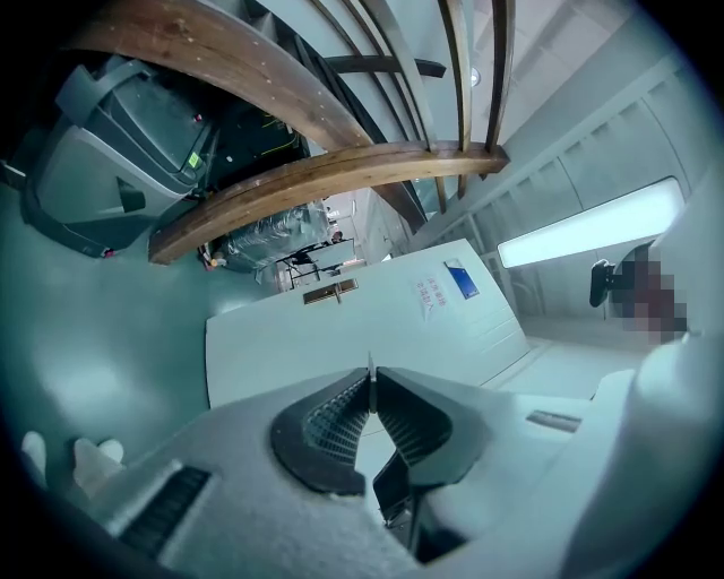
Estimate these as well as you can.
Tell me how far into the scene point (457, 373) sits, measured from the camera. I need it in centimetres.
Roughly 75.9 centimetres from the viewpoint.

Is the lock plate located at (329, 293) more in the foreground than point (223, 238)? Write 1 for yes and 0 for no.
1

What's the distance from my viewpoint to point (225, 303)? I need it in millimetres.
Close to 1286 millimetres.

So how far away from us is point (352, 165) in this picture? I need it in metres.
The depth is 0.679 metres.

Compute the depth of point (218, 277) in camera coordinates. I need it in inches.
The camera is 50.0 inches from point (218, 277).

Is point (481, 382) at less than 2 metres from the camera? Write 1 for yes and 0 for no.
1

